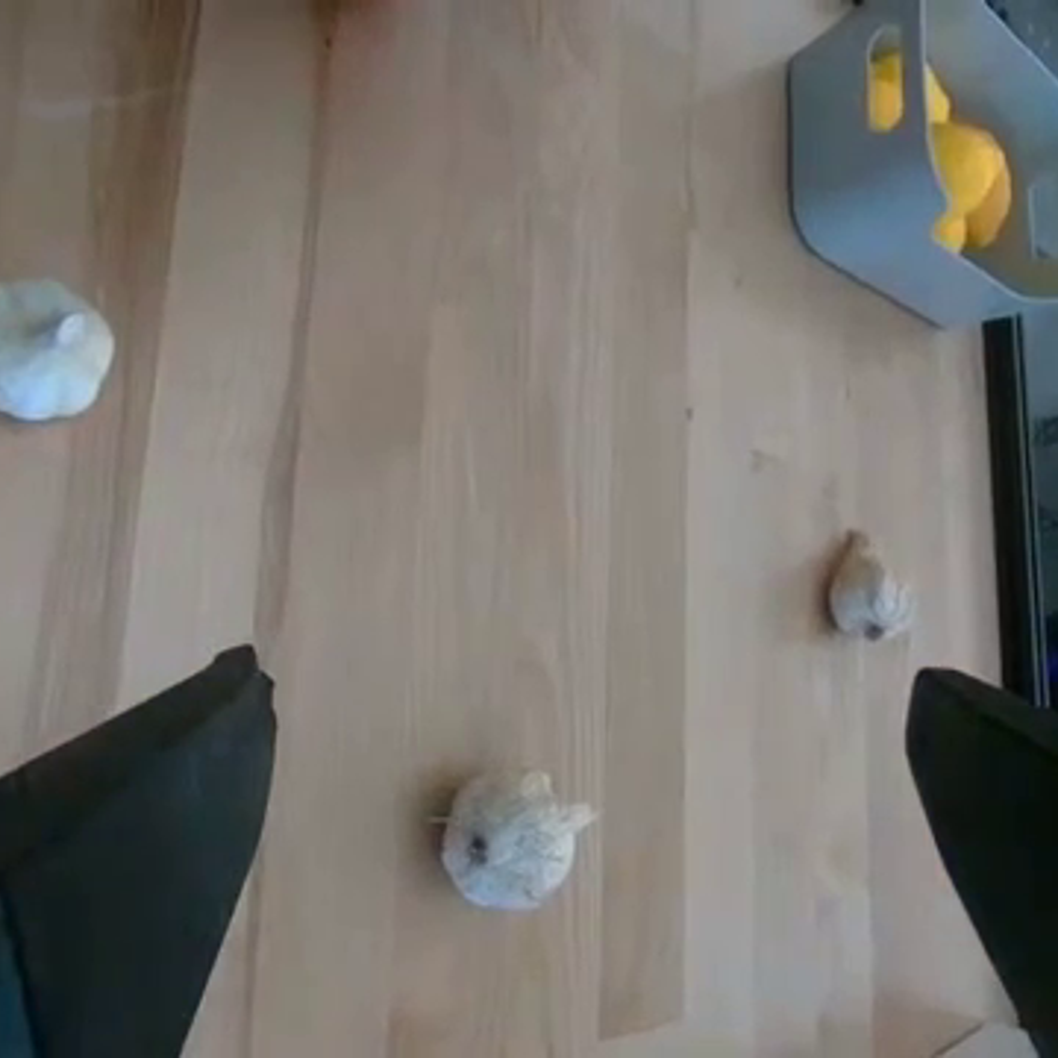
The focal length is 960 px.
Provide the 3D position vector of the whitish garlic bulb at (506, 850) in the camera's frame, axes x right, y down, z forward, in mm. -3, 97, 293
